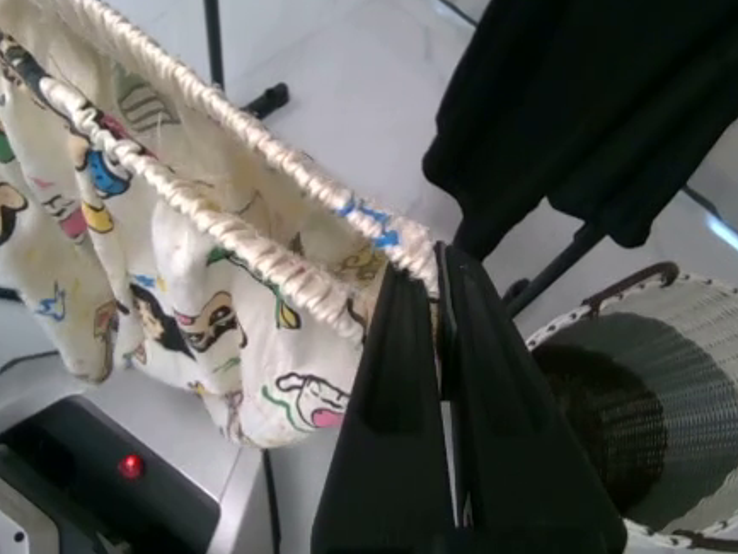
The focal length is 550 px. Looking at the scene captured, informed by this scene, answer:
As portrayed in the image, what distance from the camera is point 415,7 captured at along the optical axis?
1540 mm

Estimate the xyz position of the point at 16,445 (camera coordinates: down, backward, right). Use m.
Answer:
(0.214, -0.706, -0.446)

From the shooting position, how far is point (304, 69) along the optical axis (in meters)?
1.373

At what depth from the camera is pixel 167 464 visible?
714mm

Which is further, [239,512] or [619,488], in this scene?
[619,488]

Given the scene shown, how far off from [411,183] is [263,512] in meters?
0.807

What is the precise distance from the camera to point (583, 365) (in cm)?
103.2

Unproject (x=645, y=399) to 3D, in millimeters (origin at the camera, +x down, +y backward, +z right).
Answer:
(227, -1002, 509)

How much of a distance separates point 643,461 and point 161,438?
816mm

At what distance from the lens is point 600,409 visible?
42.48 inches

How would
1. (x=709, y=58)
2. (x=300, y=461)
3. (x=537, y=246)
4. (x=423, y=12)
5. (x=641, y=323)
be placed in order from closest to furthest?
(x=709, y=58)
(x=641, y=323)
(x=300, y=461)
(x=537, y=246)
(x=423, y=12)

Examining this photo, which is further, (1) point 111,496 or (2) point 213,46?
(2) point 213,46

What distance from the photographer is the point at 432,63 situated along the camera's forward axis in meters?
1.464

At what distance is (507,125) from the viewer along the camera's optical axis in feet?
2.222

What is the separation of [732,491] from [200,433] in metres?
0.727

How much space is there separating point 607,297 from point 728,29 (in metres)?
0.353

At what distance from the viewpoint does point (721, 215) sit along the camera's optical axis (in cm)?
140.2

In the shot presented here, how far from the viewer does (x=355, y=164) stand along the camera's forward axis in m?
1.276

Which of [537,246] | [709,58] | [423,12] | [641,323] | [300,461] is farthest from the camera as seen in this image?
[423,12]

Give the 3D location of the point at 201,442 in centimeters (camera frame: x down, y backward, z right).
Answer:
(21.8, -73.2, -21.9)

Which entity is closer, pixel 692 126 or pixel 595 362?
pixel 692 126

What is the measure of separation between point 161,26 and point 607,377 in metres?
1.271

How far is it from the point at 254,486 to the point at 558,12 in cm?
65.3
